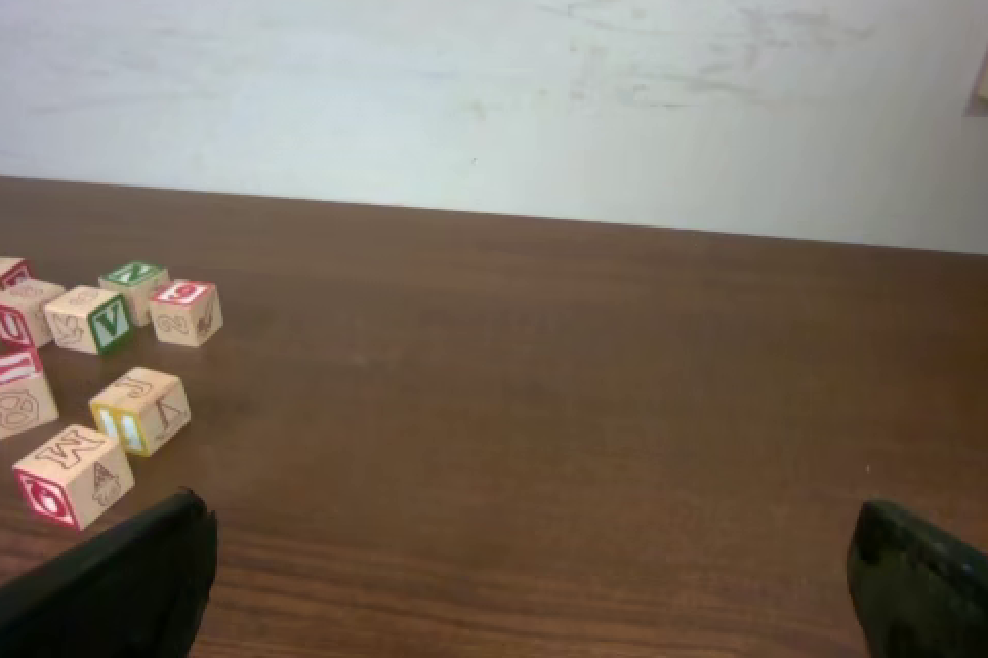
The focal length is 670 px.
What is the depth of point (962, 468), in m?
0.364
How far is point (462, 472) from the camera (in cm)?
34.1
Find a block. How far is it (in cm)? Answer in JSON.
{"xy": [72, 474], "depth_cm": 29.0}
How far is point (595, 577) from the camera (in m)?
0.291
